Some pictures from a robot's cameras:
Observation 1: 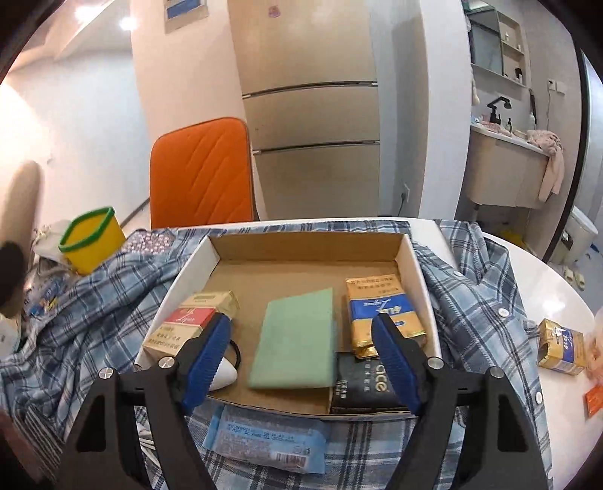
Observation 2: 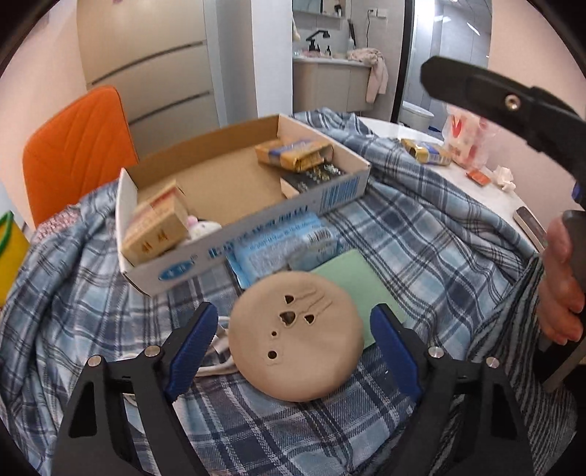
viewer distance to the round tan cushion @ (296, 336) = 12.1 cm
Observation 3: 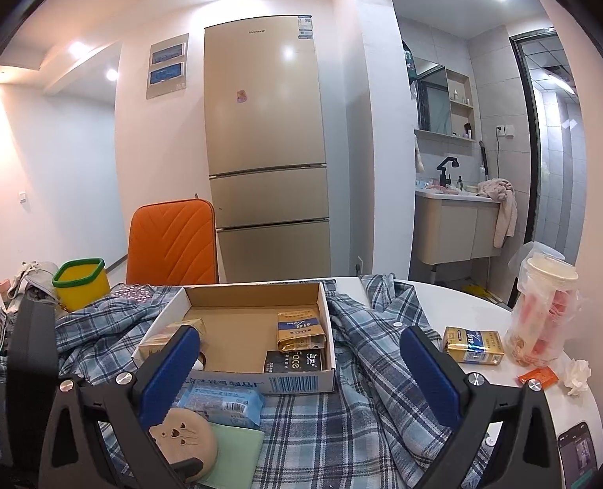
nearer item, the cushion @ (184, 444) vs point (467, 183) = The cushion @ (184, 444)
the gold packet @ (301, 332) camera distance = 27.8 cm
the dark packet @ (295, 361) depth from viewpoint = 24.6 cm
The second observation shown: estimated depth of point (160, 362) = 6.2 cm
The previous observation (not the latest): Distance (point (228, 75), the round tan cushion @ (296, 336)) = 149.7 cm
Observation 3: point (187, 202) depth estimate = 57.0 cm
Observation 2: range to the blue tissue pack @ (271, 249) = 15.9 cm
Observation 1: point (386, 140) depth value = 126.6 cm
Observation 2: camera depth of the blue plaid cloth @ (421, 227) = 20.5 cm
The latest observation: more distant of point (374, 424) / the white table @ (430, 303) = The white table @ (430, 303)
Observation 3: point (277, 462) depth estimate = 14.4 cm
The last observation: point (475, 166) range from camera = 153.3 cm
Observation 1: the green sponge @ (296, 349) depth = 17.1 cm
